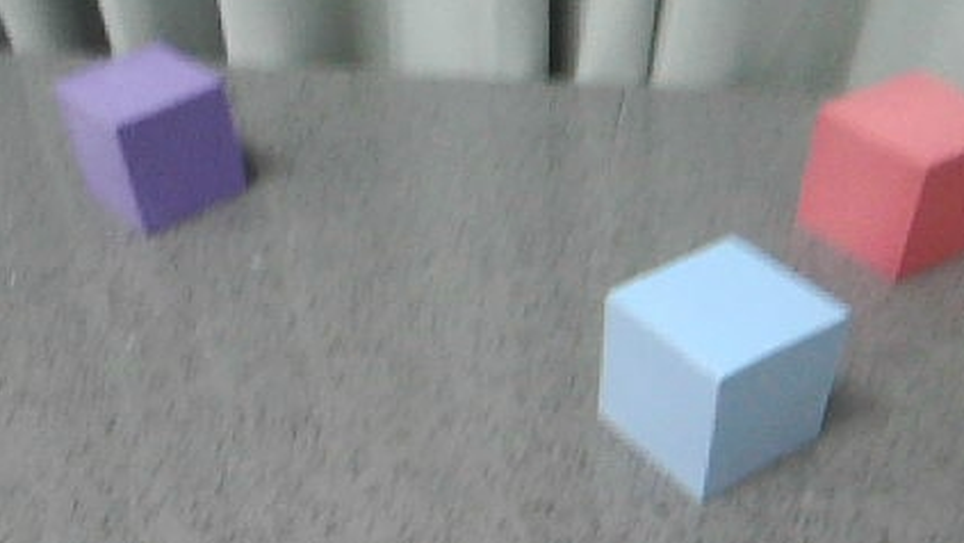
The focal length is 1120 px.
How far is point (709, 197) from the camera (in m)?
0.551
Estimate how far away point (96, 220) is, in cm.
55.8
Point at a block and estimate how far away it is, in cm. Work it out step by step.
Location: (912, 158)
Opposite edges: (865, 260), (947, 82)
Size in pixels = √((947 - 865)² + (260 - 82)²) = 196 px
Actual size ≈ 8.4 cm
Distance from the camera = focal length × actual size / size in pixels = 1120 × 8.4 / 196 = 48.0 cm
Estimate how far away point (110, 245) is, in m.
0.541
